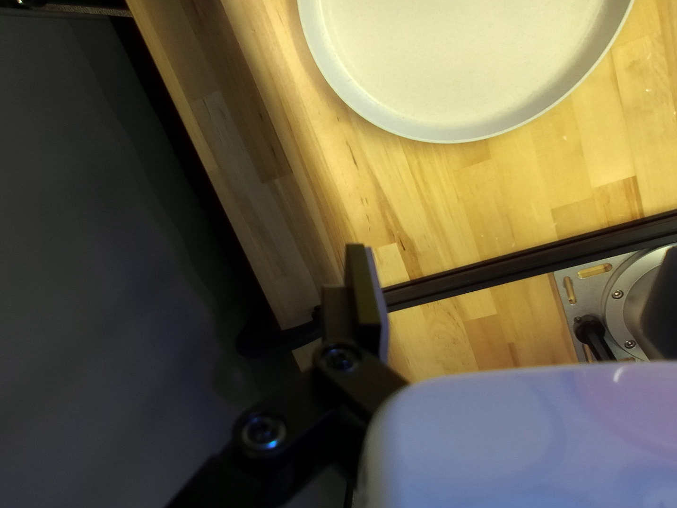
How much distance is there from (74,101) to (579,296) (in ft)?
1.760

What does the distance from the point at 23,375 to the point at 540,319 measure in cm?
45.7

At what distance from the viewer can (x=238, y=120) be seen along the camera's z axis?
0.473 meters

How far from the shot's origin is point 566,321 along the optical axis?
19.76 inches

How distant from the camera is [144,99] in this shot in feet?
2.072

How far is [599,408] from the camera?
73 millimetres

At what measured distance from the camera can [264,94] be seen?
1.506ft

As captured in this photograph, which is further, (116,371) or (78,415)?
(116,371)

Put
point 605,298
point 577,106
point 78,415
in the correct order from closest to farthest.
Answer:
point 78,415
point 577,106
point 605,298

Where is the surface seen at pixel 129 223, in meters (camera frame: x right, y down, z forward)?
(-0.226, -0.032, 0.527)

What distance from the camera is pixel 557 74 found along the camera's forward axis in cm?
41.9

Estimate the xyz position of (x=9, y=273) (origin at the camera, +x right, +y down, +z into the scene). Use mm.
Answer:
(-255, 15, 373)

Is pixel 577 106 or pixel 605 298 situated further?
pixel 605 298

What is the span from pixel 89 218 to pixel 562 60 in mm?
440

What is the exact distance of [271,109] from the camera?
46.4cm

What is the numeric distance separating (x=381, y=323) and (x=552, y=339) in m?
0.457

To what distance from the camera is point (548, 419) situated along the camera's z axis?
7.1 centimetres

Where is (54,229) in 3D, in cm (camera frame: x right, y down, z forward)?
(-25.1, -2.2, 42.8)

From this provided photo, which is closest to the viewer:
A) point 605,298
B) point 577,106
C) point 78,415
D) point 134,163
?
point 78,415

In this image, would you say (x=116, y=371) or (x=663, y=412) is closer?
(x=663, y=412)

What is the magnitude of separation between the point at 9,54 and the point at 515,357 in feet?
1.850

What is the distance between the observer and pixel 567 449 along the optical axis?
0.067 metres

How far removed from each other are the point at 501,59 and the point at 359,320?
14.87 inches
